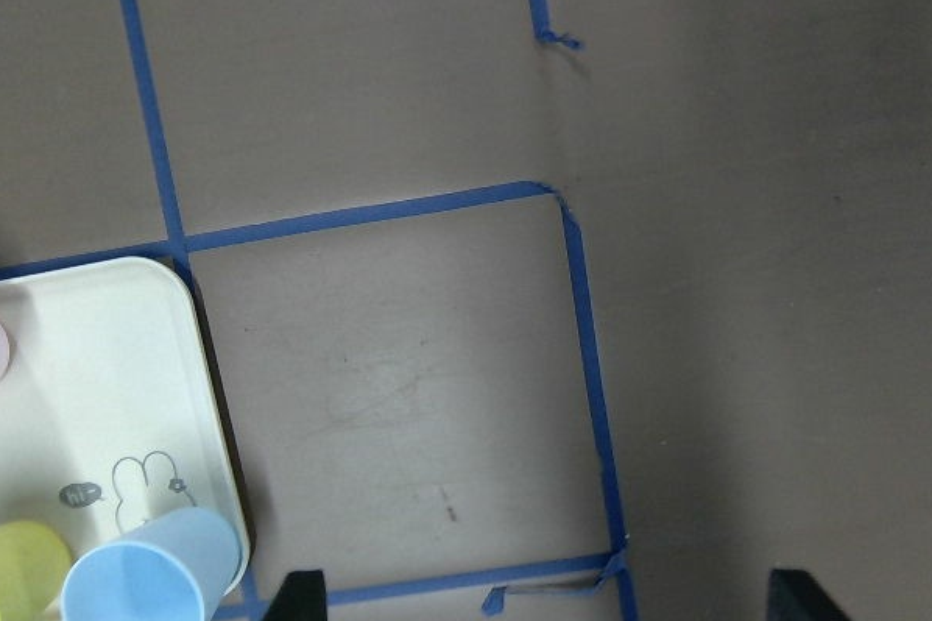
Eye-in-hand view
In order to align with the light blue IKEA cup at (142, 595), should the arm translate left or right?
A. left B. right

A.

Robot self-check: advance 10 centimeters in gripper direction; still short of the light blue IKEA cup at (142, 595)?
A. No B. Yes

B.

